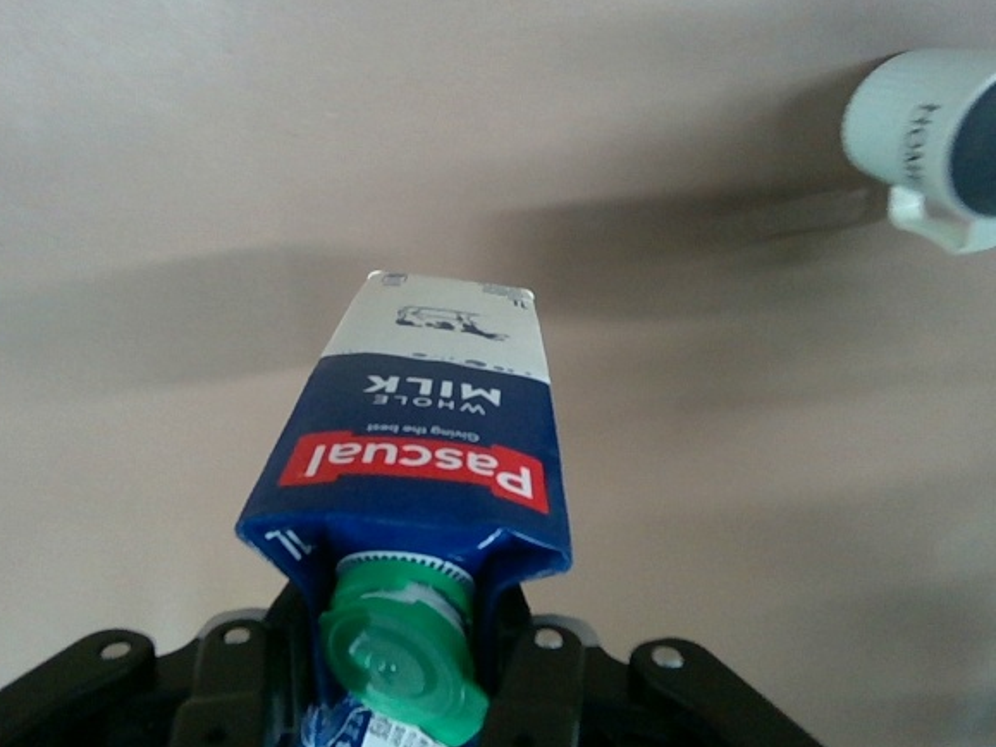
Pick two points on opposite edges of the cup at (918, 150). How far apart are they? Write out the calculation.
Physical size ≈ 10.3 cm
Edges: (918, 50), (918, 233)
Size in pixels = 233 - 50 = 183 px
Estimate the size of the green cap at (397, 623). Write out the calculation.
Physical size ≈ 3.2 cm
Edges: (387, 556), (413, 723)
Size in pixels = √((413 - 387)² + (723 - 556)²) = 169 px
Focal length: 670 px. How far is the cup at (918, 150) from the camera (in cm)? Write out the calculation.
Distance = focal length × physical size / size in pixels = 670 × 10.3 / 183 = 37.7 cm
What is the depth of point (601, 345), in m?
0.485
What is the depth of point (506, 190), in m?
0.432
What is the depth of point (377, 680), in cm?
12.1
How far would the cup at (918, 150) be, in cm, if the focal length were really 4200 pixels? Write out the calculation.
Distance = focal length × physical size / size in pixels = 4200 × 10.3 / 183 = 236.4 cm
